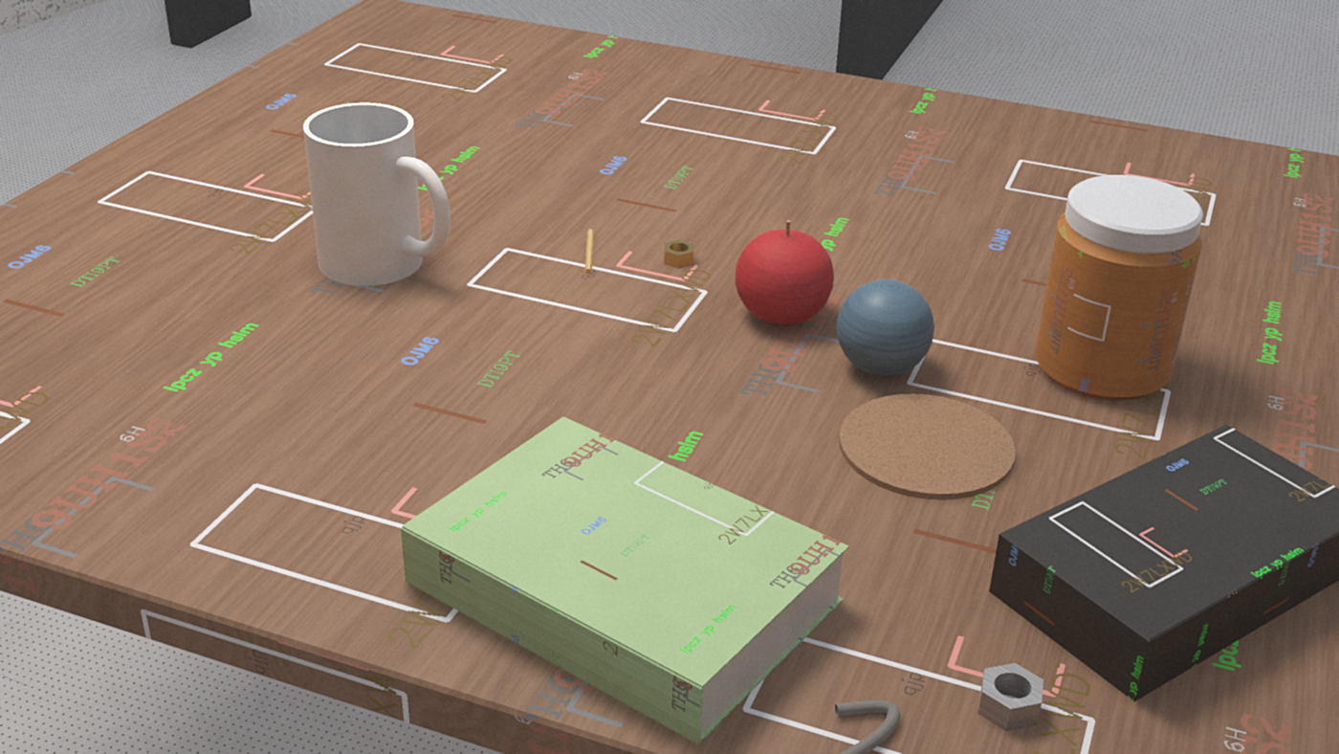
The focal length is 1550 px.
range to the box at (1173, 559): 719 mm
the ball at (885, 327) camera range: 880 mm
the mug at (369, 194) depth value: 960 mm
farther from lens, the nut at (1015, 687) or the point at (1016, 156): the point at (1016, 156)
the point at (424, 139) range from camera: 1189 mm
